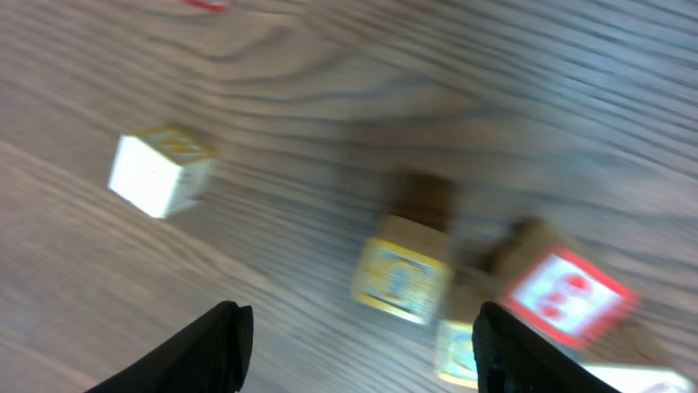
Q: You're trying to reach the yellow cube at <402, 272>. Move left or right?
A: Right.
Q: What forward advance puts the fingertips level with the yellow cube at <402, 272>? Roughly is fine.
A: ~4 cm.
